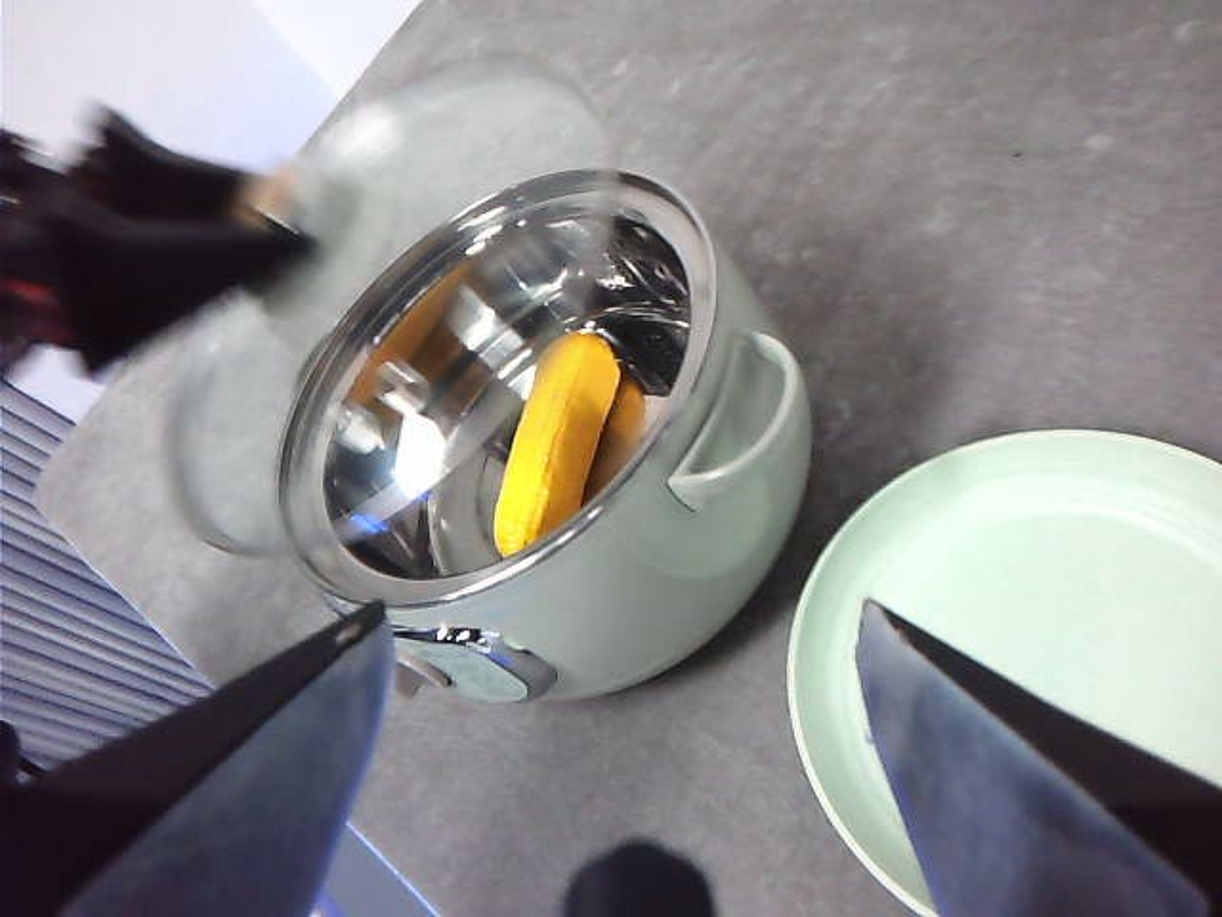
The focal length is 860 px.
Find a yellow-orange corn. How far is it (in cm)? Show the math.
Position in the image: (550, 438)
Endpoints: (517, 434), (595, 459)
Size in the image = √((595 - 517)² + (459 - 434)²) = 82 px
Real size ≈ 4.1 cm
Depth = focal length × real size / size in the image = 860 × 4.1 / 82 = 43.0 cm
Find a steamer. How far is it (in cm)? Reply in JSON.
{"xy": [736, 516], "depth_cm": 35.7}
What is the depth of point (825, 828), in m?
0.357
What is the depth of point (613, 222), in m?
0.445
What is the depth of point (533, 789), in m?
0.432
